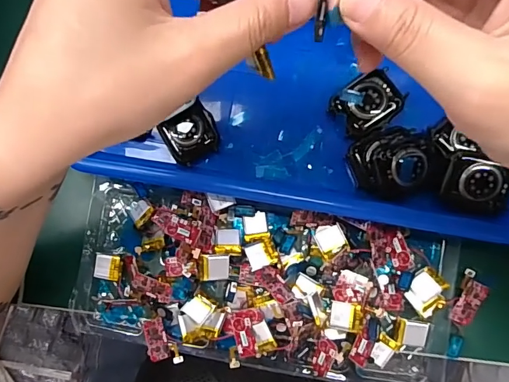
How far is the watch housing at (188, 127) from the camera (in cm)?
30.5
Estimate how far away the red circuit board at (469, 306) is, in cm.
28.5
